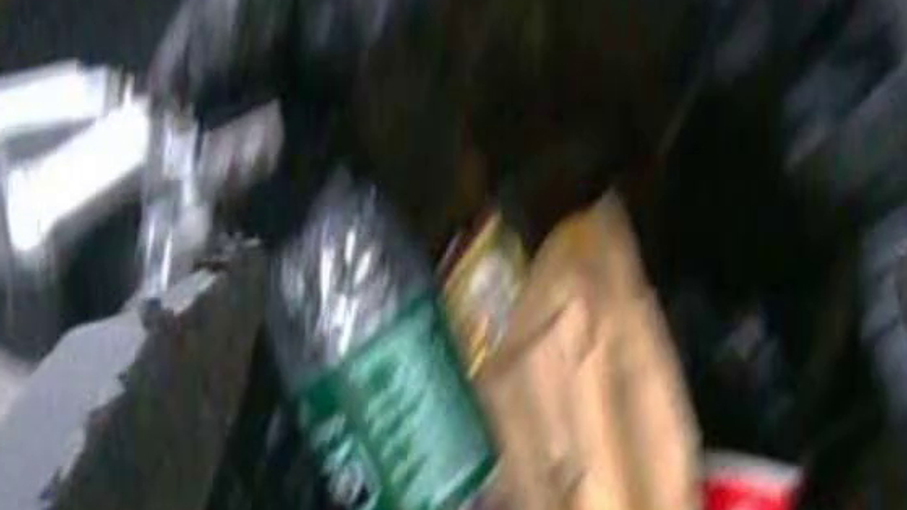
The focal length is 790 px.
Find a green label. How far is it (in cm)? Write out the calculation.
Position in the image: (391, 423)
Edge pixels: (320, 465), (472, 397)
Apparent size = √((472 - 320)² + (465 - 397)²) = 167 px
True size ≈ 5.8 cm
Distance = focal length × true size / apparent size = 790 × 5.8 / 167 = 27.4 cm
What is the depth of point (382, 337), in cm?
28.1
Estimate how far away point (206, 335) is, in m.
0.107
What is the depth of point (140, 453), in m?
0.090
